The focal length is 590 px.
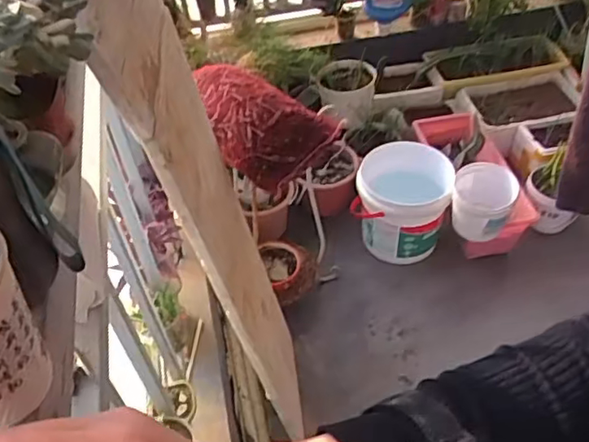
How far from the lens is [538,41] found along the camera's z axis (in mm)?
2199

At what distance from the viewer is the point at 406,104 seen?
6.797 feet

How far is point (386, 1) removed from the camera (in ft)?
6.987

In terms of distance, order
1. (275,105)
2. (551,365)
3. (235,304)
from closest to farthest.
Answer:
(551,365)
(235,304)
(275,105)

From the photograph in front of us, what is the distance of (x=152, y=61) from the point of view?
2.454 ft

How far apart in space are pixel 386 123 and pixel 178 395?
4.153 feet

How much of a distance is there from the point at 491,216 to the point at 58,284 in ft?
4.090

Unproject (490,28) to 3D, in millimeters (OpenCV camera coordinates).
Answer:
(720, -709, 2159)

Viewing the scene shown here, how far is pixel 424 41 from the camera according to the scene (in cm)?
220.0

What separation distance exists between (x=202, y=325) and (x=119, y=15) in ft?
2.623

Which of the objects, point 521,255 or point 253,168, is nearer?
point 253,168

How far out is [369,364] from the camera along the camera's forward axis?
4.926 feet

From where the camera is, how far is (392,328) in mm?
1577

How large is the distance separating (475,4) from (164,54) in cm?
178.3

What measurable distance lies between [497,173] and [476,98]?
2.234 ft

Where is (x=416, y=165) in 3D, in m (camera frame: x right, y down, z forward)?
(0.354, -0.160, 1.701)

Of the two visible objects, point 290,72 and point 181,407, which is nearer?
point 181,407

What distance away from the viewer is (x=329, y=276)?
1.698 metres

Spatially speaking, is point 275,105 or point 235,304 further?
point 275,105

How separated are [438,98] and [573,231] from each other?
2.179 ft

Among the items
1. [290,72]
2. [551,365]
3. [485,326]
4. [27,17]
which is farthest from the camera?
[290,72]

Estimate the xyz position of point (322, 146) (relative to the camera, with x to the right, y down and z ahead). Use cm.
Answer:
(5.4, -14.3, 114.4)

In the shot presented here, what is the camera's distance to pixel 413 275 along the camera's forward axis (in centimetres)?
170.2
